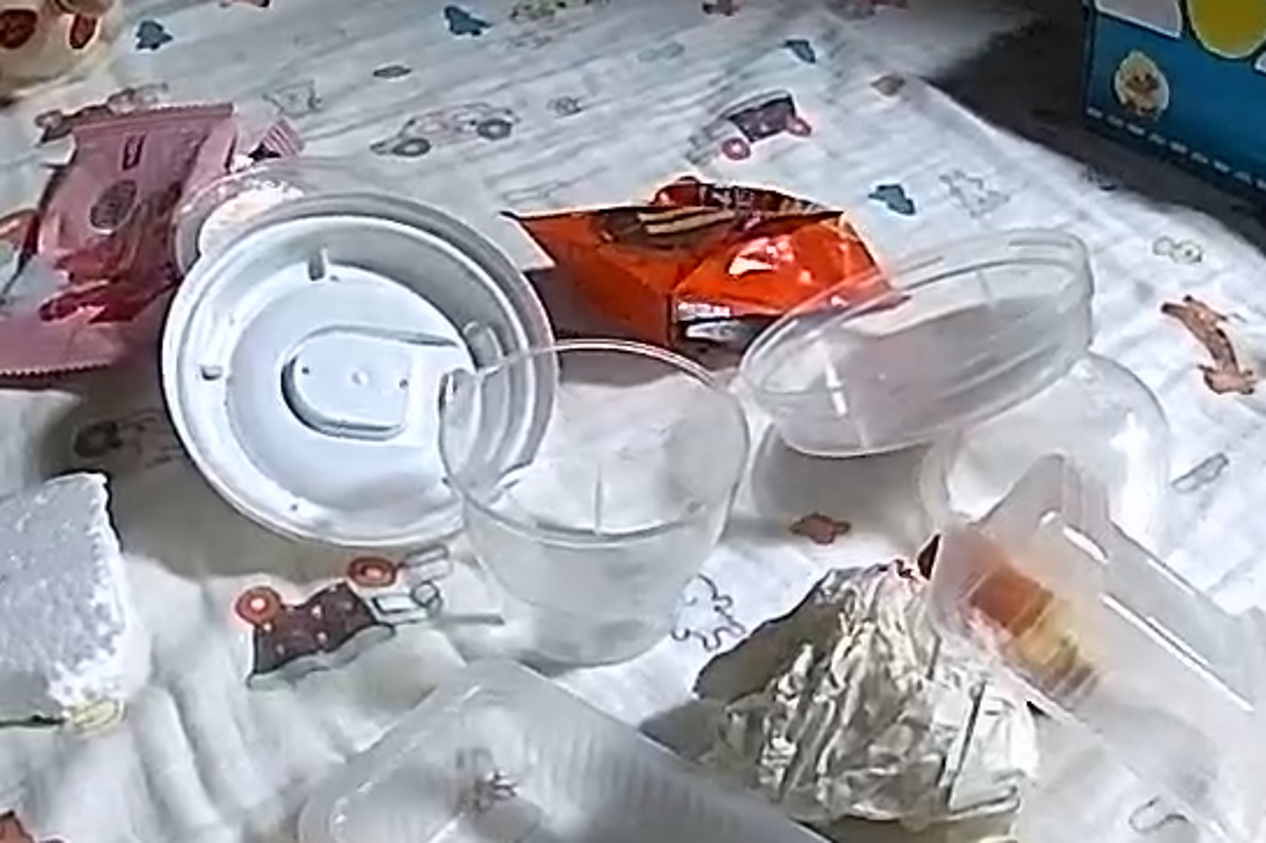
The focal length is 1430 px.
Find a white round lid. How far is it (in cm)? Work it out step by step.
Pixel: (324, 319)
Edges: (182, 281), (434, 410)
Size in the image = √((434 - 182)² + (410 - 281)²) = 283 px
Actual size ≈ 7.1 cm
Depth = focal length · actual size / size in the image = 1430 · 7.1 / 283 = 35.9 cm
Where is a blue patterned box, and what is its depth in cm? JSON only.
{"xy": [1241, 35], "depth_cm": 41.2}
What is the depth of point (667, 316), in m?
0.37
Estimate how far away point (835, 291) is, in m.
0.39
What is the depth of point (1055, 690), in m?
0.29
